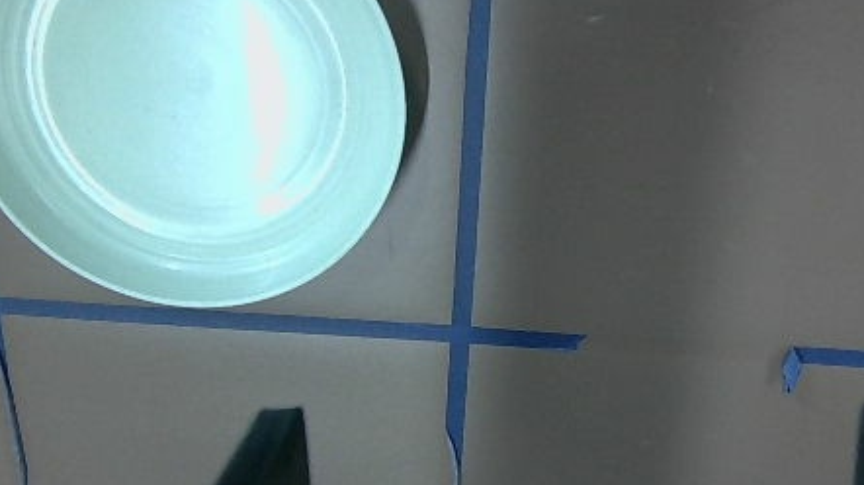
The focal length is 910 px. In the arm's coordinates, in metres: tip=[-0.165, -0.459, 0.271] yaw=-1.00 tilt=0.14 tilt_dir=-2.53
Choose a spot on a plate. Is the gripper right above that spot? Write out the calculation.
Plate: pixel (174, 77)
Spot straight below the gripper: (547, 87)
Error right in the image ≈ -0.167 m
Error up in the image ≈ 0.009 m
Image right, in the arm's axes = (cos(yaw), sin(yaw)) = (cos(-1.00), sin(-1.00)) = (0.540, -0.841)
Image up, in the arm's axes = (-sin(yaw), cos(yaw)) = (0.841, 0.540)
Move = error right × image right + error up × image up = -0.167 × (0.540, -0.841) + 0.009 × (0.841, 0.540) = (-0.083, 0.145) m
Target = tip + move = (-0.165, -0.459) + (-0.083, 0.145) = (-0.248, -0.314) m
Distance to move = √((-0.083)² + 0.145²) = 0.167 m
Lined up (within 0.02 m)? 0.167 ≥ 0.02, so no
